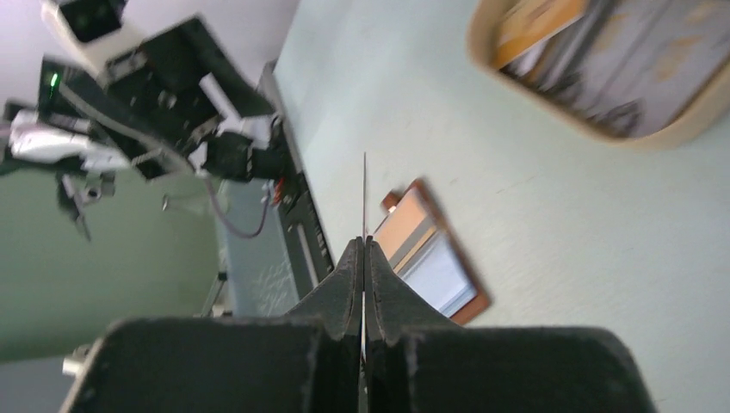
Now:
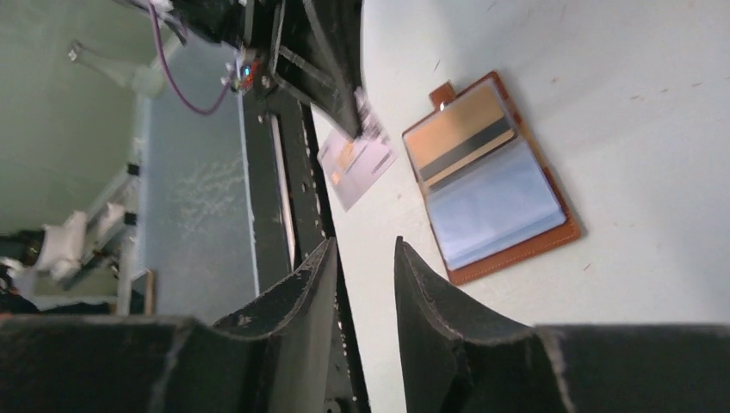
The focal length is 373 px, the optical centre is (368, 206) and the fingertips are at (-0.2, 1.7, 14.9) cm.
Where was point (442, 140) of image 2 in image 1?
[397, 236]
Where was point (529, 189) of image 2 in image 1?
[451, 272]
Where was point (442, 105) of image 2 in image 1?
[390, 210]
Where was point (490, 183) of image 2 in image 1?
[428, 269]
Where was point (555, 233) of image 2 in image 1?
[472, 304]
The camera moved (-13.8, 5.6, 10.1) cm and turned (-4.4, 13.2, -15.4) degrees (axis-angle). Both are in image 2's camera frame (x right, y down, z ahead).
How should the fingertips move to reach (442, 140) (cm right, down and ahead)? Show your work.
Match in image 1: (397, 236)
Lens distortion: small
With the camera's turn undone = (397, 236) rotated by (4.4, -13.2, 15.4) degrees = (306, 203)
Shift in x = 306 − 442 = -136 px
Pixels from centre = 306 − 368 = -62 px
Depth = (focal length × move right − pixels from centre × move ahead) / shift = (373 × (-13.8) − (-62) × 10.1) / (-136) = (-5147.4 − (-626.2)) / (-136) = -4521.2 / (-136) = 33.2 cm
Right of the camera = (x − centre x) × depth / focal length = (442 − 368) × 33.2 / 373 = 6.6 cm
Down from the camera = (y − centre y) × depth / focal length = (140 − 206) × 33.2 / 373 = -5.9 cm
From the fingertips = (right, down, depth) − fingertips = (6.6, -5.9, 33.2) − (-0.2, 1.7, 14.9) = (6.8, -7.6, 18.3) cm
Between the fingers? no
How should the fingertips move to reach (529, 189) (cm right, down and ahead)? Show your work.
Match in image 1: (451, 272)
Lens distortion: small
With the camera's turn undone = (451, 272) rotated by (4.4, -13.2, 15.4) degrees = (348, 250)
Shift in x = 348 − 529 = -181 px
Pixels from centre = 348 − 368 = -20 px
Depth = (focal length × move right − pixels from centre × move ahead) / shift = (373 × (-13.8) − (-20) × 10.1) / (-181) = (-5147.4 − (-202)) / (-181) = -4945.4 / (-181) = 27.3 cm
Right of the camera = (x − centre x) × depth / focal length = (529 − 368) × 27.3 / 373 = 11.8 cm
Down from the camera = (y − centre y) × depth / focal length = (189 − 206) × 27.3 / 373 = -1.2 cm
From the fingertips = (right, down, depth) − fingertips = (11.8, -1.2, 27.3) − (-0.2, 1.7, 14.9) = (12.0, -2.9, 12.4) cm
Between the fingers? no
